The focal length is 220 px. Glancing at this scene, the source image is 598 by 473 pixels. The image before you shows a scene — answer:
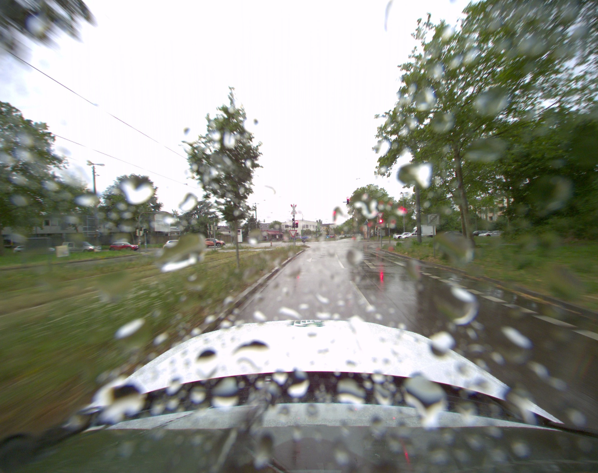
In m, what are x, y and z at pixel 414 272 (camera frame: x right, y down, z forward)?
(4.57, 1.50, 9.19)

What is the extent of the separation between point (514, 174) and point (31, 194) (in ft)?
175

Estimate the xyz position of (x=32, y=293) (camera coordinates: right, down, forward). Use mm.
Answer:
(-7818, 1663, 6469)

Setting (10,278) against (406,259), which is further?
(406,259)

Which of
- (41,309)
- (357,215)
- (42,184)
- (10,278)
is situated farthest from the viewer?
(357,215)

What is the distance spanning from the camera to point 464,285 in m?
6.77

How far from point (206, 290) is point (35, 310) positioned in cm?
369

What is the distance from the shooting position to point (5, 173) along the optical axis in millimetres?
25074

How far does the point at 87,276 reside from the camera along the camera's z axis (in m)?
10.0

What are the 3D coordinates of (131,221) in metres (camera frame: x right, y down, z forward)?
(-38.58, -3.10, 50.24)

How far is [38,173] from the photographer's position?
27.8 metres

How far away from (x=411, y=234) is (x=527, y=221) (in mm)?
22714

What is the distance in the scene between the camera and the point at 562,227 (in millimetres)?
14840

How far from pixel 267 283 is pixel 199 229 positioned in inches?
2394

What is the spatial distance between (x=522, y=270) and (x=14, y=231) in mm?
80658

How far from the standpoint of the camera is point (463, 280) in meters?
7.46

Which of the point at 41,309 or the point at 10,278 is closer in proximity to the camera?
the point at 41,309

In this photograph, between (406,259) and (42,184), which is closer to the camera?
(406,259)

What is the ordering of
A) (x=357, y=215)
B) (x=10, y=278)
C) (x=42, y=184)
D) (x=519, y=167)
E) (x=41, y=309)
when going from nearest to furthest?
(x=41, y=309), (x=10, y=278), (x=519, y=167), (x=42, y=184), (x=357, y=215)

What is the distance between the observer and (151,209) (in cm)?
5850

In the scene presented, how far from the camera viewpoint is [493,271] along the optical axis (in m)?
7.60

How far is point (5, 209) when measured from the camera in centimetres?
2967

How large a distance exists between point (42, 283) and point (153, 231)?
5970cm
